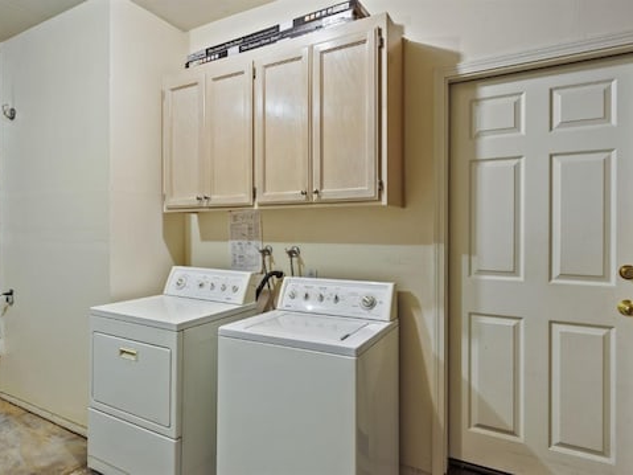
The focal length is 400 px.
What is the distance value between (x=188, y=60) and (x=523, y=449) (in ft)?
9.10

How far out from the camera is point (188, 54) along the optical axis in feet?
8.97

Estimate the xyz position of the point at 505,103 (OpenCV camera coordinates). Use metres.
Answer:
(0.89, -0.63, 1.92)

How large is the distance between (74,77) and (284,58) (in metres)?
1.39

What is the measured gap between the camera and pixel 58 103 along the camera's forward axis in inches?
99.1

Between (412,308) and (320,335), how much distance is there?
638 mm

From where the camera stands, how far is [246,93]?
2.14m

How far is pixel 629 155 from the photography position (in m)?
1.70

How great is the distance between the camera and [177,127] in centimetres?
241

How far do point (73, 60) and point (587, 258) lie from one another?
300 centimetres

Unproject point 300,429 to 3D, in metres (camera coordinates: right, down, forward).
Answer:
(-0.06, 0.72, 1.50)

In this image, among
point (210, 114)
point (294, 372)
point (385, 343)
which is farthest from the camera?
point (210, 114)

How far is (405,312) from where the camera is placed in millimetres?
2047

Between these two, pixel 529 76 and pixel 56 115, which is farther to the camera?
pixel 56 115

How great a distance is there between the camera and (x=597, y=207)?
69.3 inches

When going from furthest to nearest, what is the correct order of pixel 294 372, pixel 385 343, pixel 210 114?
pixel 210 114, pixel 385 343, pixel 294 372

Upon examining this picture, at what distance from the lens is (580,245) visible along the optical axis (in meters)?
1.80

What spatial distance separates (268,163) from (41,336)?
1963mm

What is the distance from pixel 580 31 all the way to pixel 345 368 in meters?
1.69

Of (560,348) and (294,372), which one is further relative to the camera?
(560,348)

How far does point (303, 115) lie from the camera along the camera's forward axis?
199 cm

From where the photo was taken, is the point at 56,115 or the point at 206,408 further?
the point at 56,115

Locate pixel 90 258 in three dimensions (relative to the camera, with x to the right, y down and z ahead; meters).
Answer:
(-1.35, 0.13, 2.37)
